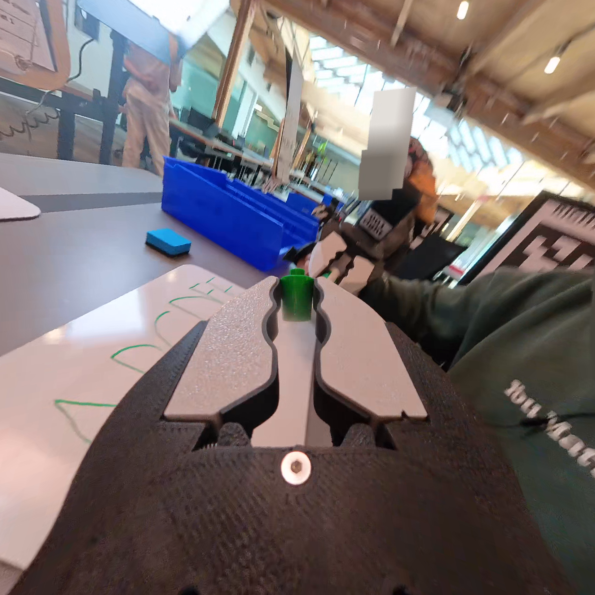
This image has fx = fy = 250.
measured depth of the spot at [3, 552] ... 11.0 cm.
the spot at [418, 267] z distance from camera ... 125.6 cm.
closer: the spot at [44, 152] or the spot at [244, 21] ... The spot at [44, 152].
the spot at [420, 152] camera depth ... 112.5 cm.
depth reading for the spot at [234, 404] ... 6.6 cm.
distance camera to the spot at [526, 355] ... 28.1 cm.
